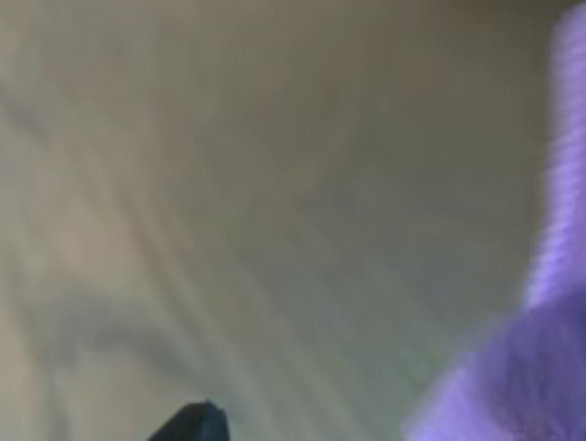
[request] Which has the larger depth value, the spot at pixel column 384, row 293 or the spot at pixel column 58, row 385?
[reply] The spot at pixel column 58, row 385.
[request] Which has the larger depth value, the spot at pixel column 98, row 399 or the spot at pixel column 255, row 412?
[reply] The spot at pixel column 98, row 399.
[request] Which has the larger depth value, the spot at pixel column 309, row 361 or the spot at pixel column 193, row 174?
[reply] The spot at pixel column 193, row 174.
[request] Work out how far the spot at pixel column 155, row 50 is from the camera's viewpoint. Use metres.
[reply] About 0.285 m.
